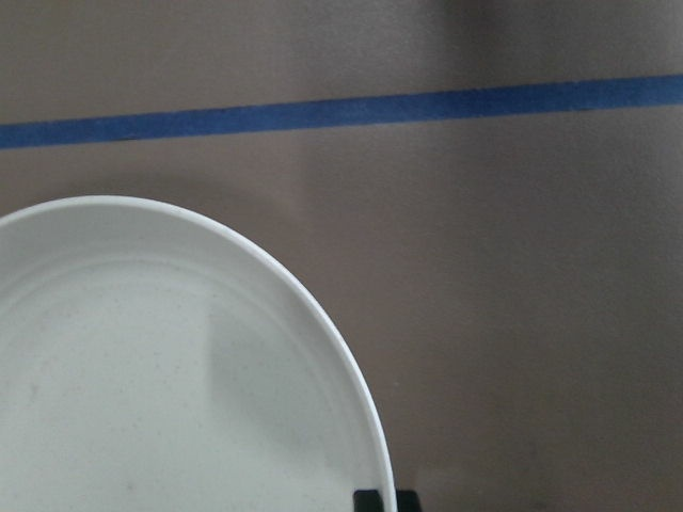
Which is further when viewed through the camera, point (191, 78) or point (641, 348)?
point (191, 78)

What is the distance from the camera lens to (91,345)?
19.0 cm

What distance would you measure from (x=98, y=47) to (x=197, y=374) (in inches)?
5.33

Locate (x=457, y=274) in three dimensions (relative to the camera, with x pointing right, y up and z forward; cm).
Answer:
(4.0, -0.7, 17.4)

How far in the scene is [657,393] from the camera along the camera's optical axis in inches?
6.48

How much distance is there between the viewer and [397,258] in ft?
0.582

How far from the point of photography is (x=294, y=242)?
18.3cm

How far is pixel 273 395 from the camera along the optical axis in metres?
0.180

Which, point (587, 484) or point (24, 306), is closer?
point (587, 484)

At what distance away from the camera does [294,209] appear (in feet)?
0.601

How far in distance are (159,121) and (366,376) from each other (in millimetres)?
125

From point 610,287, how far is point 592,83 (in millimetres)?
70

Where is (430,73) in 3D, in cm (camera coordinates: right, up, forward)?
(3.1, 6.5, 17.7)

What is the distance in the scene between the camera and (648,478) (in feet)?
0.539

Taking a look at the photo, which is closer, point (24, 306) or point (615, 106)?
point (615, 106)

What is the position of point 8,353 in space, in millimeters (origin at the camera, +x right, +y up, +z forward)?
(-131, -39, 192)

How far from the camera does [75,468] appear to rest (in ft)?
0.627

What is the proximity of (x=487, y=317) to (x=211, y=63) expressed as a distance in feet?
0.458

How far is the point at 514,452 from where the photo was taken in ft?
0.559

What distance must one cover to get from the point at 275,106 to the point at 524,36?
0.092 metres

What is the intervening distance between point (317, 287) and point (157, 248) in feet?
0.196
